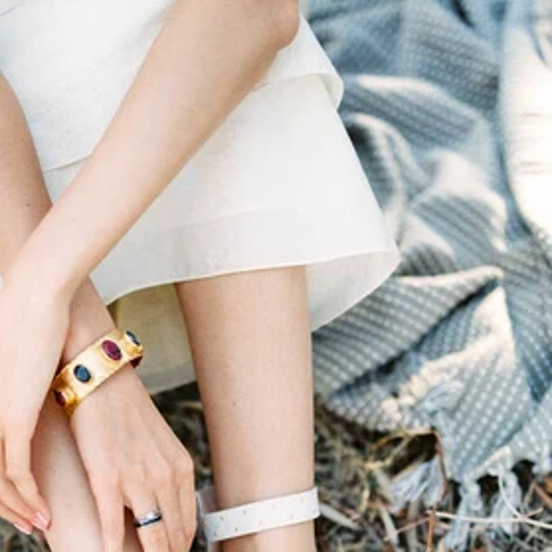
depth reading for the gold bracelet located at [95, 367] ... 42.6 inches
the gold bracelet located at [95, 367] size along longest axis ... 2.4 inches
